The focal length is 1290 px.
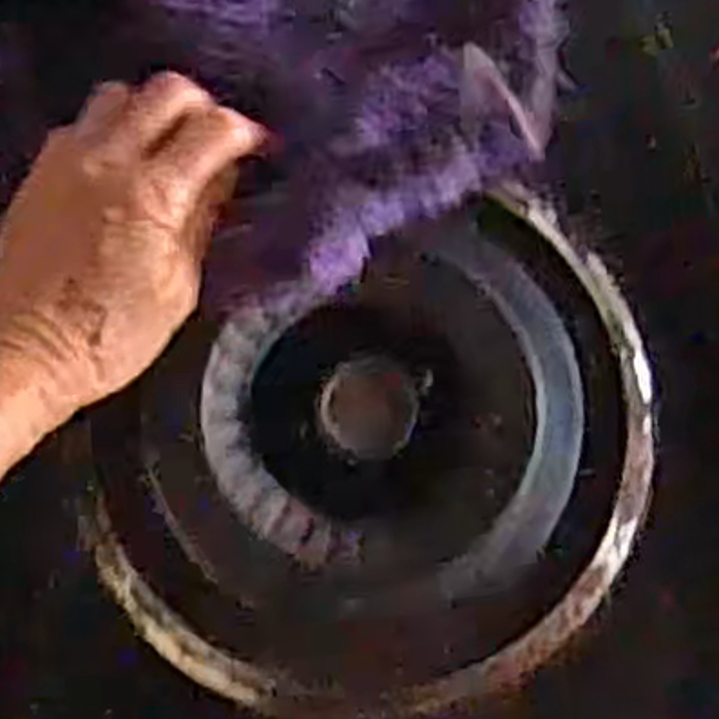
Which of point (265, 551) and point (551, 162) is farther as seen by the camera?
point (551, 162)

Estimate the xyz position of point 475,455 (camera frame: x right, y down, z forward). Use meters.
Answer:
(0.042, 0.035, 0.470)

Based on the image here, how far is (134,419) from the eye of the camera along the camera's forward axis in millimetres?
468

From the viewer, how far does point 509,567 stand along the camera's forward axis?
47.0 cm

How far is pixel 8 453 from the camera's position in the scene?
1.348ft

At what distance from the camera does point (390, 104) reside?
1.569ft

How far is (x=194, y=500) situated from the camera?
1.542 feet

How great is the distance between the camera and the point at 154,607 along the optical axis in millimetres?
475

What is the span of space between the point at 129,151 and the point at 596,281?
18.7 centimetres

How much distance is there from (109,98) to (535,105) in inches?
6.61

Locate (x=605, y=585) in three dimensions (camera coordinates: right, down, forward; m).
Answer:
(0.093, 0.085, 0.488)

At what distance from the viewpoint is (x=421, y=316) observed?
0.473 metres

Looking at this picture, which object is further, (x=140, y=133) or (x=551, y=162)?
(x=551, y=162)

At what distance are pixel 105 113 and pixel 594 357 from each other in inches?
8.04

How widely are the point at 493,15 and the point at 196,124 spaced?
0.139 m

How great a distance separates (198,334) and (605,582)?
0.587 ft

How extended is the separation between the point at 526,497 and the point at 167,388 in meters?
0.136

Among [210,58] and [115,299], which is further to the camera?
[210,58]

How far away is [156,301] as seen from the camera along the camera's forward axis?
0.447 meters

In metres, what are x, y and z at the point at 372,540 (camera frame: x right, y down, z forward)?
(0.005, 0.066, 0.471)

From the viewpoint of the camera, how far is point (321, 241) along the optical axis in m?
0.454
